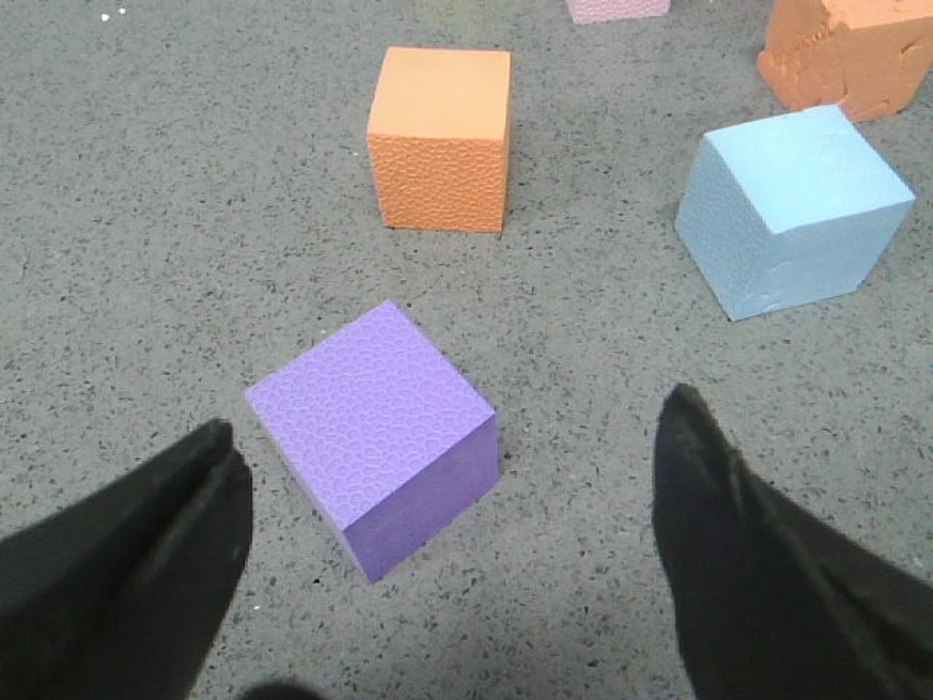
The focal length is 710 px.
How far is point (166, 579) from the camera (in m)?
0.084
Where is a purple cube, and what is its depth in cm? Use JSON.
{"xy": [384, 433], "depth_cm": 22.5}
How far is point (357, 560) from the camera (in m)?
0.234
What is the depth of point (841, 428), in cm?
28.5
